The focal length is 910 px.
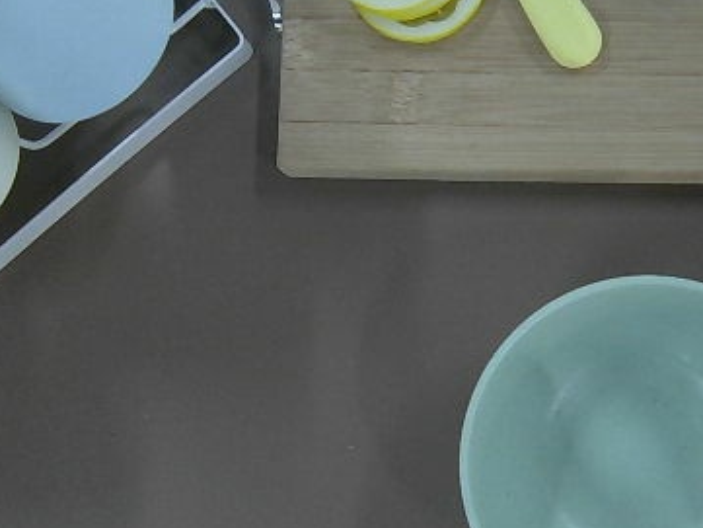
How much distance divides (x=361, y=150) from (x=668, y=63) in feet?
0.439

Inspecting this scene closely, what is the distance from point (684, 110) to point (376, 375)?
0.560ft

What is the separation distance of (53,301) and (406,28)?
195mm

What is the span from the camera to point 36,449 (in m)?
0.410

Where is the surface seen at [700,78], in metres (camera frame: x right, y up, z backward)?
(0.144, 0.077, -0.366)

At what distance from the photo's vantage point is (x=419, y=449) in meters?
0.382

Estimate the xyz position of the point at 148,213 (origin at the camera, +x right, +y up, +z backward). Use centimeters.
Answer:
(-8.8, 2.2, -41.3)

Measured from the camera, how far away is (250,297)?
1.318 ft

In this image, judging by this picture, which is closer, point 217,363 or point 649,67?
point 649,67

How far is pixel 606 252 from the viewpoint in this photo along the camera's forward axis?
0.377 m

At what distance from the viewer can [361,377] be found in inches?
15.34

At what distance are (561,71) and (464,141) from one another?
50 mm

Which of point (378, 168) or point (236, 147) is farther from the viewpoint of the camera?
point (236, 147)

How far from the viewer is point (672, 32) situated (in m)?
0.370

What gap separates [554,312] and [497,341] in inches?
2.29

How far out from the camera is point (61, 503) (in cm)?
40.5

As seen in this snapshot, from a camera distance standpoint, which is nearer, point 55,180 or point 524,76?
point 524,76

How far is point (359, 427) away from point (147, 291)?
0.111 m

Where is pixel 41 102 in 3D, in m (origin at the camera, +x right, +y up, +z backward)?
(-0.103, 0.054, -0.319)

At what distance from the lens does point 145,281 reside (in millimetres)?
410

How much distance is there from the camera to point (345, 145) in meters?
0.386
